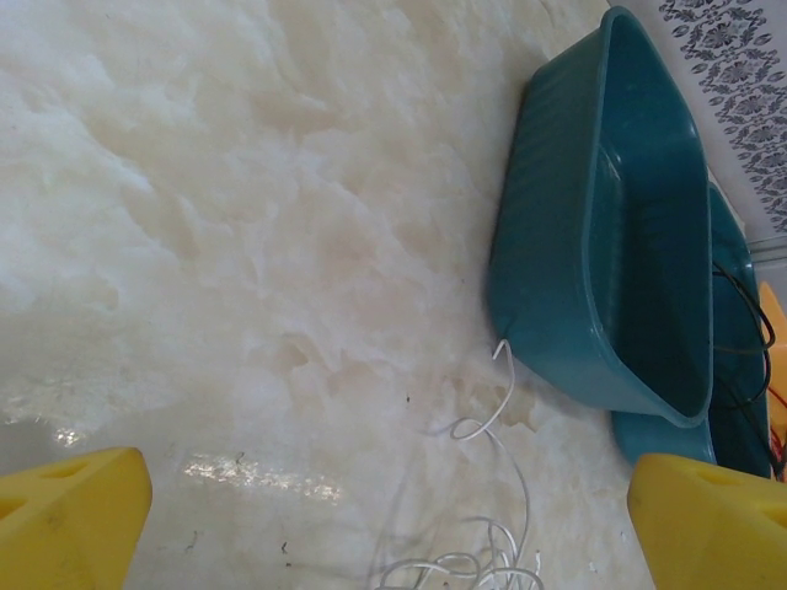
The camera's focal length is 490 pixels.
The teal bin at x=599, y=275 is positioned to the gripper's right.
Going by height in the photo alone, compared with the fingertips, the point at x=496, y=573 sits lower.
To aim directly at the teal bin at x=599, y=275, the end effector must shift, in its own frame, down.
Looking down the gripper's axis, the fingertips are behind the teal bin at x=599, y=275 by 25.9 centimeters.
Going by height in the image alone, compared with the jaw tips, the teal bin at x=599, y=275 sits higher.
